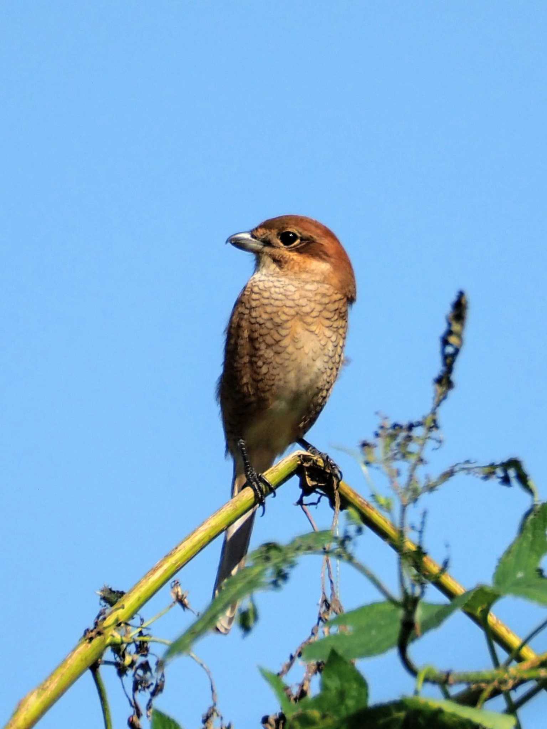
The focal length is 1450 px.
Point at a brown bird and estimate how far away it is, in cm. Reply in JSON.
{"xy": [278, 355], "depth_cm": 58.9}
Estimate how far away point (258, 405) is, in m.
0.599
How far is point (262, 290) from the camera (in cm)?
60.4
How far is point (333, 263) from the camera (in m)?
0.621
